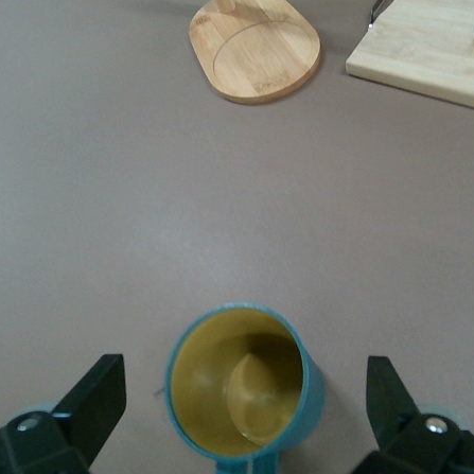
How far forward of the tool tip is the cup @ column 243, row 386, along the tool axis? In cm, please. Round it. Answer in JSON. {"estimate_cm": 14}
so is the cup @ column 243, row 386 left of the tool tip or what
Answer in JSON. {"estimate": true}
